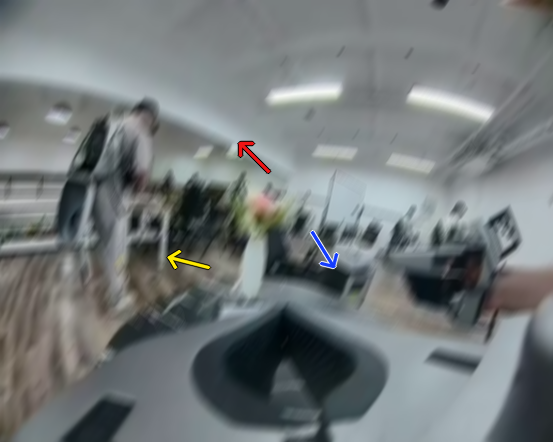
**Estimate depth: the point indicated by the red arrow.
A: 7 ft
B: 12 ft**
B: 12 ft

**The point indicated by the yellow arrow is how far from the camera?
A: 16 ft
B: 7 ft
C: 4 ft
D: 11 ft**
B: 7 ft

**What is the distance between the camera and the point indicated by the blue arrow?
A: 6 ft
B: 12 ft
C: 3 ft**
A: 6 ft

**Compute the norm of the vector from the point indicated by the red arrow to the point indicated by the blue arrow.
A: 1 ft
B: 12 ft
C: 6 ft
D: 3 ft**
B: 12 ft

